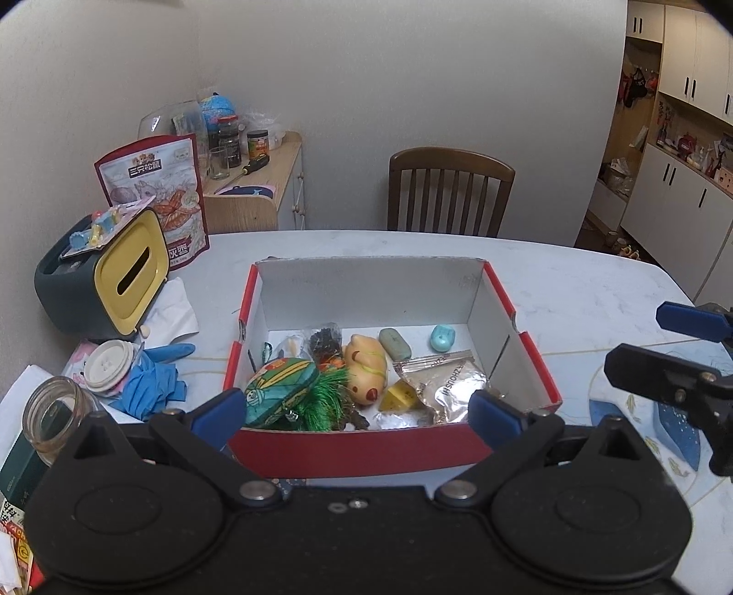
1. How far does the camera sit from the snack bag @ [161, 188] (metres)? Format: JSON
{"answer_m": 0.448}
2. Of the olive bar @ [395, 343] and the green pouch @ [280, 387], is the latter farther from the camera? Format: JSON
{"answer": false}
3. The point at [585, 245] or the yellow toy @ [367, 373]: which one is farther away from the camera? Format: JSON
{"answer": "point at [585, 245]"}
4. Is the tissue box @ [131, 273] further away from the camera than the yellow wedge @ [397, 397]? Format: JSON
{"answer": true}
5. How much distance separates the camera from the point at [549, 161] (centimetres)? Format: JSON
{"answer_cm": 114.6}
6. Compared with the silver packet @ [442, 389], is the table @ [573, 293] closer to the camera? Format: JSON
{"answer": false}
